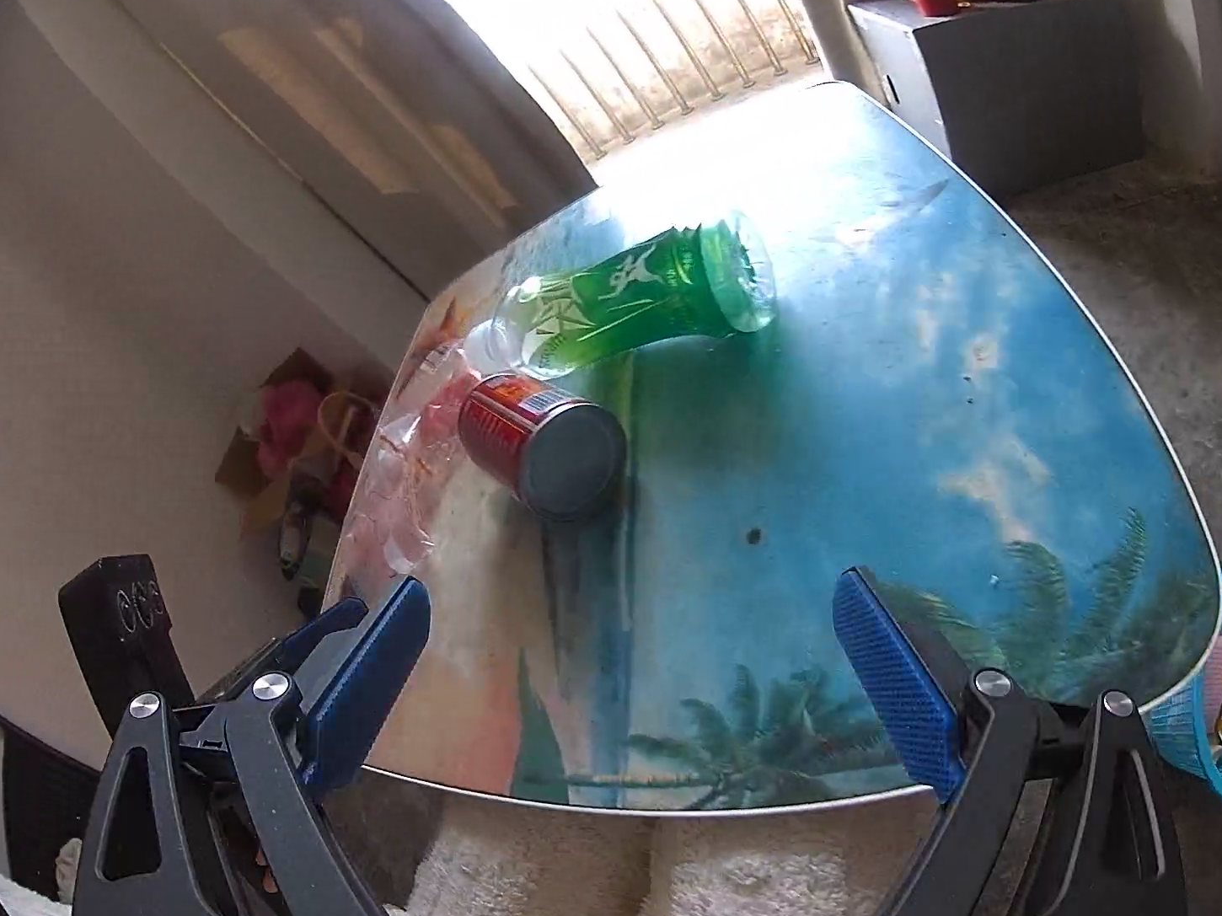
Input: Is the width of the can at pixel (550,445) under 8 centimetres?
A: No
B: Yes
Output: B: Yes
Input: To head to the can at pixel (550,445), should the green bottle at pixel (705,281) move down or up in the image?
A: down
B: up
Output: A: down
